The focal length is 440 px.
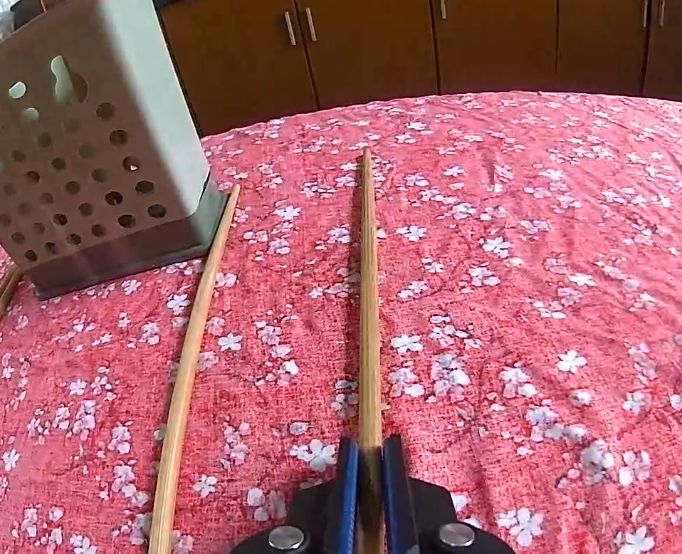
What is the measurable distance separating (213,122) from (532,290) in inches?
52.94

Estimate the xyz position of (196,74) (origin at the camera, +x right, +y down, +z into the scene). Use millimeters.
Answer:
(-440, -628, 1195)

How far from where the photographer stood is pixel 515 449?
0.119 m

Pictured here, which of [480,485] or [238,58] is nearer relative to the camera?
[480,485]

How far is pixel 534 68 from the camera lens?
49.21 inches

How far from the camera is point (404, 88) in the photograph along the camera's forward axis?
1304mm

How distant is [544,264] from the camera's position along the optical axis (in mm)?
174

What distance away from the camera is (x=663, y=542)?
0.276 feet

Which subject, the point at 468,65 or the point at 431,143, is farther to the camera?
the point at 468,65

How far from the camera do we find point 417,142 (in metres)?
0.267

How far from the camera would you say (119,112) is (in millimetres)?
162

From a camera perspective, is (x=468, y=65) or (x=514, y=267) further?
(x=468, y=65)

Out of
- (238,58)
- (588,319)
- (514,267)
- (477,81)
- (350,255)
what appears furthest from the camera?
(477,81)

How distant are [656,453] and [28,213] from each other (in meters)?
0.294

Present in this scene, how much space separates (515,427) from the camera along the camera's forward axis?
0.124 metres

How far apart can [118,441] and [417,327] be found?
0.124 metres

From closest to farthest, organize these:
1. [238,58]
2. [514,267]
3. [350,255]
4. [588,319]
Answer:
[588,319] < [514,267] < [350,255] < [238,58]

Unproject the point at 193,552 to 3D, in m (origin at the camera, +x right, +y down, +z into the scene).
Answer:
(-0.048, 0.084, 0.112)

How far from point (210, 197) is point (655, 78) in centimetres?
174.3

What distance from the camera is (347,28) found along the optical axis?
1.153 metres

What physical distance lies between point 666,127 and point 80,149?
0.387 m

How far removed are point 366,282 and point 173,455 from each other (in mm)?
100

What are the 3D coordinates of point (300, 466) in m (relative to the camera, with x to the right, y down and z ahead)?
(-0.014, 0.059, 0.129)
